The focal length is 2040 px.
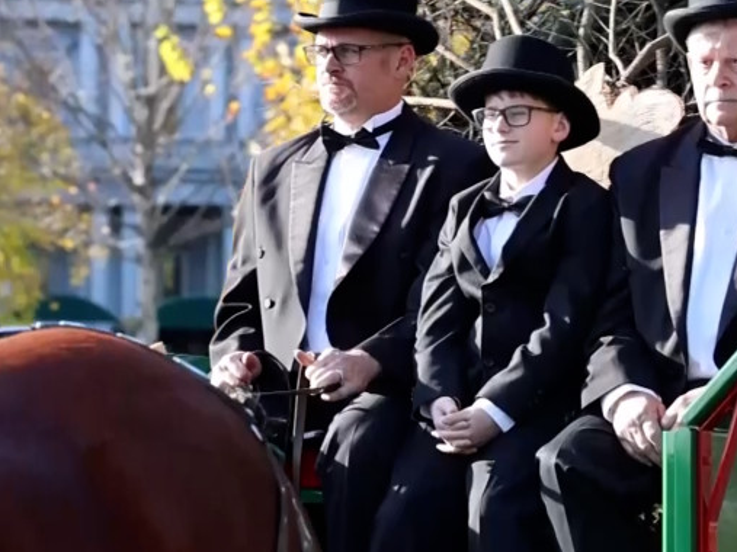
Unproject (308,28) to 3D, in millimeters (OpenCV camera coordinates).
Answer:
(-150, -626, 5146)

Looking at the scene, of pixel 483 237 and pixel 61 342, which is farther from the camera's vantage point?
pixel 483 237

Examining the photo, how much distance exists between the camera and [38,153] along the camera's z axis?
25.0 meters

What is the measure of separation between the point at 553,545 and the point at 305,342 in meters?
0.97

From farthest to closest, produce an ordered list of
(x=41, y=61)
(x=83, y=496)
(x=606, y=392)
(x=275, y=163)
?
(x=41, y=61)
(x=275, y=163)
(x=606, y=392)
(x=83, y=496)

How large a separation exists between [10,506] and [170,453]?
321 mm

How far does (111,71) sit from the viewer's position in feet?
95.1

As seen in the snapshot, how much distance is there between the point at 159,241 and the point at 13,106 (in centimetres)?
490

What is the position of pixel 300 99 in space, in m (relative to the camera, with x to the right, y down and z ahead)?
(-0.33, -0.86, 9.93)

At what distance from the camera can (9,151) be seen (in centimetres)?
2134

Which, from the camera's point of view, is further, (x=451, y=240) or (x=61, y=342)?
(x=451, y=240)

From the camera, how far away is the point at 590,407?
14.7 ft

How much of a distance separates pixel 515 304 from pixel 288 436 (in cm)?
61

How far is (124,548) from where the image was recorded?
128 inches

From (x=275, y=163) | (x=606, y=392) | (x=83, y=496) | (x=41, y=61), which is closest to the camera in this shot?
(x=83, y=496)

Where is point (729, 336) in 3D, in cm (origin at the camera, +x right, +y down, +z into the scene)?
(78, 13, 441)

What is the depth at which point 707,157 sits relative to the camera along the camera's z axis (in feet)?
15.0

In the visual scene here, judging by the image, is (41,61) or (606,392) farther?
(41,61)

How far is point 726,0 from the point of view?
14.8ft

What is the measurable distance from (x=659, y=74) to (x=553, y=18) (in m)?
0.55

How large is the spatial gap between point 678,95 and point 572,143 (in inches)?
23.9

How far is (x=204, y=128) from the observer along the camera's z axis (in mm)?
32380

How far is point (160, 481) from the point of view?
3.33 metres
